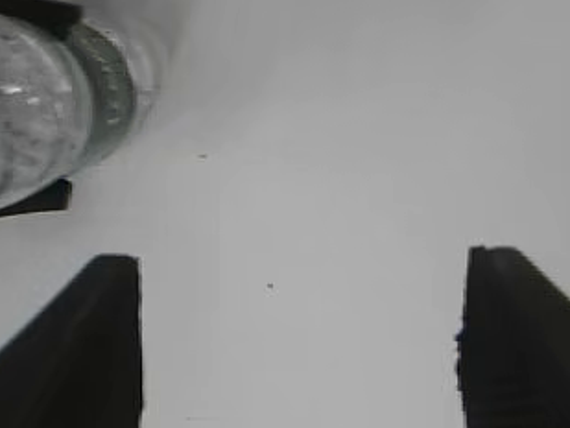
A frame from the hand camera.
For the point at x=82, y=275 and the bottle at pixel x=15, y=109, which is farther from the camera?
the bottle at pixel x=15, y=109
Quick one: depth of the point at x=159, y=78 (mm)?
around 352 millimetres
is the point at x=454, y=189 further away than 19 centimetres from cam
yes
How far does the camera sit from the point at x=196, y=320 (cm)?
around 36.7 centimetres
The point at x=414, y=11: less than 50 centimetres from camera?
yes
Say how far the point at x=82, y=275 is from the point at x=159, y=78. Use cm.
around 24.9 centimetres
